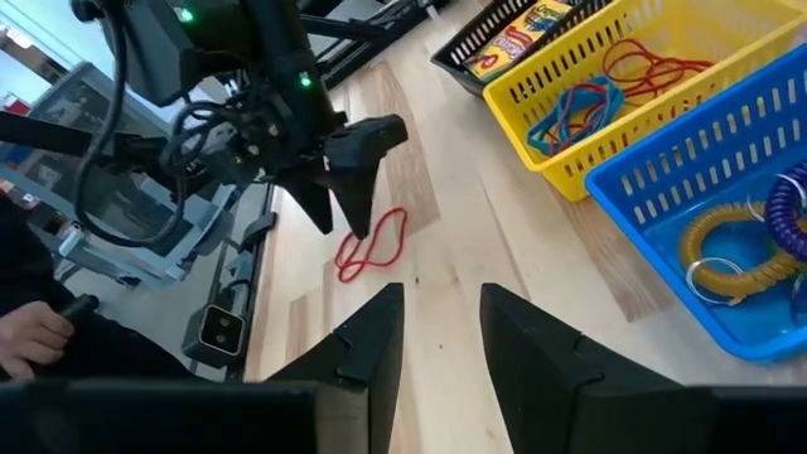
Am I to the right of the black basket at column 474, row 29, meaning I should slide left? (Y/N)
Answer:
N
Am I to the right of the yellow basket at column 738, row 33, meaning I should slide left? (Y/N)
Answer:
N
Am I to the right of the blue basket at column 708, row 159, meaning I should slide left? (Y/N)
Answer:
N
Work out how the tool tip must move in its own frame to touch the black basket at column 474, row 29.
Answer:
The hand-frame displacement from the fingertips to the black basket at column 474, row 29 is 6 centimeters right, 10 centimeters up and 36 centimeters forward.
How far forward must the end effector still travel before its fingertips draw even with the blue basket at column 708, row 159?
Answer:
I'd say 12 centimeters.
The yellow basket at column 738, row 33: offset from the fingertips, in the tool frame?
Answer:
Go 19 centimeters right, 8 centimeters up and 18 centimeters forward.
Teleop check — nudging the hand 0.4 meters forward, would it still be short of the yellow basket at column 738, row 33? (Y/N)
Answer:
N
